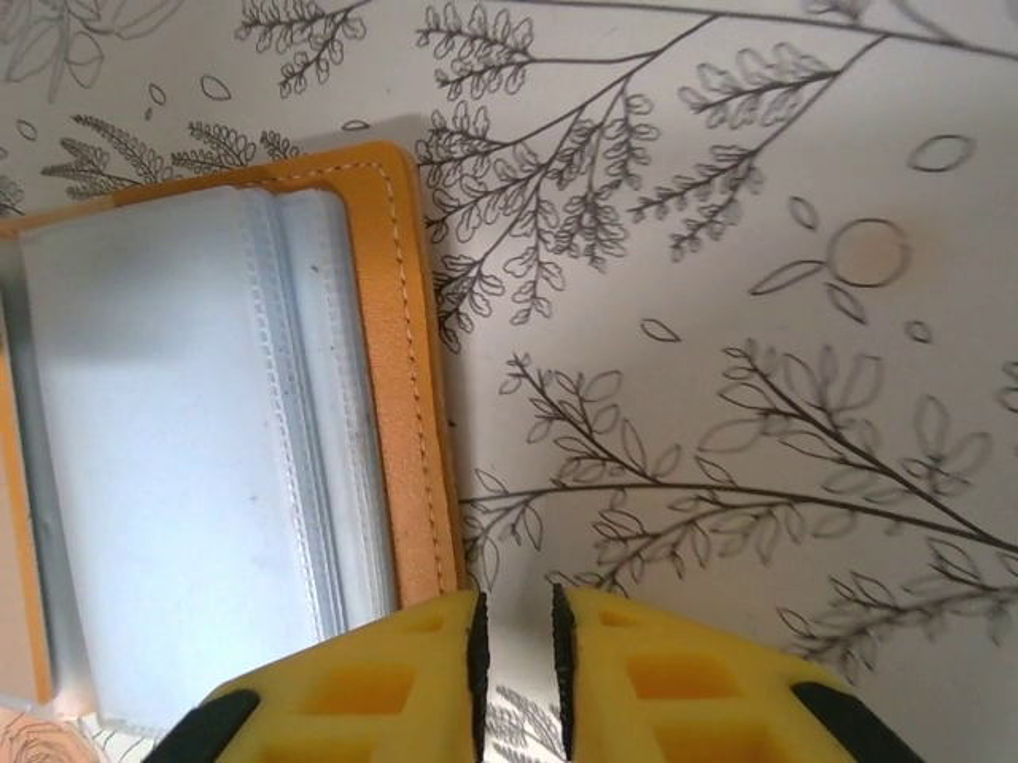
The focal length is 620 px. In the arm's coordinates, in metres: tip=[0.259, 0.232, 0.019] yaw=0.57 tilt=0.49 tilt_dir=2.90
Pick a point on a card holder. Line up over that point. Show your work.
Card holder: at (231, 358)
Where the gripper would land: (535, 598)
Gap right in the picture: about -0.045 m
Gap up in the picture: about 0.039 m
Picture right, in the arm's axes = (cos(yaw), sin(yaw)) = (cos(0.57), sin(0.57)) = (0.842, 0.540)
Picture up, in the arm's axes = (-sin(yaw), cos(yaw)) = (-0.540, 0.842)
Move = gap right * picture right + gap up * picture up = -0.045 * (0.842, 0.540) + 0.039 * (-0.540, 0.842) = (-0.059, 0.009) m
Target = tip + move = (0.259, 0.232) + (-0.059, 0.009) = (0.200, 0.241) m
Distance to move = sqrt((-0.059)^2 + 0.009^2) = 0.060 m
Lined up before the move (within 0.02 m)? 0.060 >= 0.02, so no
